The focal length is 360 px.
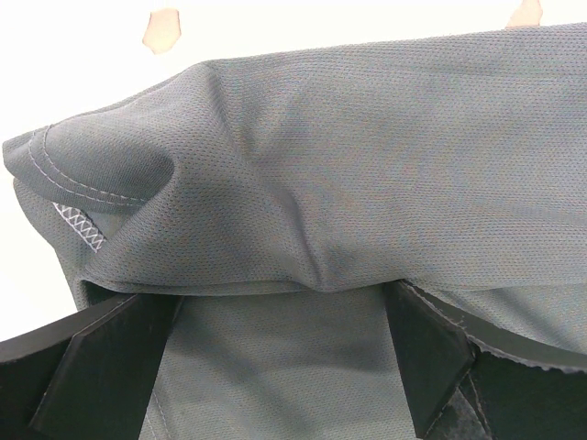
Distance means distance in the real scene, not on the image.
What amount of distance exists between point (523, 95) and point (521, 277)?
65 millimetres

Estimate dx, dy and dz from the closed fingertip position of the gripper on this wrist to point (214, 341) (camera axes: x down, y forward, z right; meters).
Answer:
(0.026, 0.004, -0.028)

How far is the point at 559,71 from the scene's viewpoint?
122mm

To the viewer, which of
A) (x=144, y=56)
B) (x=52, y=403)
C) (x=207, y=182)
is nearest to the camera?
(x=52, y=403)

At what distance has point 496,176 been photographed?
12.9 cm

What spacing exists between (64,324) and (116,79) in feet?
0.32

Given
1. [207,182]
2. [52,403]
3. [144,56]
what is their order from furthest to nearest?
[144,56]
[207,182]
[52,403]

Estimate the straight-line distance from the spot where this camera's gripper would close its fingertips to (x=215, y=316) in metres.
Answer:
0.03

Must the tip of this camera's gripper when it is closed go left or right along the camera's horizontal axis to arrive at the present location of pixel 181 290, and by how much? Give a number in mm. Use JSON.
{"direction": "left", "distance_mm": 33}

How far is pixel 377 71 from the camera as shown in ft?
0.41

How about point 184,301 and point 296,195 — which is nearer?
point 296,195

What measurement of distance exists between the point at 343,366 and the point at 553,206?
10.3 centimetres

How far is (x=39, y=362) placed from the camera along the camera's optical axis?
70 mm

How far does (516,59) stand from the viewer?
123mm

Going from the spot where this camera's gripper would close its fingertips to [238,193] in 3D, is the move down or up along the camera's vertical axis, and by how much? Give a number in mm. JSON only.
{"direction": "up", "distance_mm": 34}

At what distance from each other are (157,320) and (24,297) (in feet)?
0.24

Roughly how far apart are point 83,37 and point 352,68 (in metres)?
0.11

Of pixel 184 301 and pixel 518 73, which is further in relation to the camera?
pixel 184 301

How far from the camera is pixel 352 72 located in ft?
0.41

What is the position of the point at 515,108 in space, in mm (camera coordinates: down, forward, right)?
(-40, 125, 76)

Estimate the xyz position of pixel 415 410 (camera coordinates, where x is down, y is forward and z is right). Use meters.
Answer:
(0.059, 0.111, 0.037)

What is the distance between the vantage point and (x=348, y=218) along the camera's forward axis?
130 millimetres

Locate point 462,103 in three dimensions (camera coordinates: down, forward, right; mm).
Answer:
(-42, 125, 58)

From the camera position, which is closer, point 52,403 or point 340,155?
point 52,403

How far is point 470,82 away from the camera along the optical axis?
125 millimetres

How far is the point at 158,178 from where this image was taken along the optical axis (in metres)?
0.12
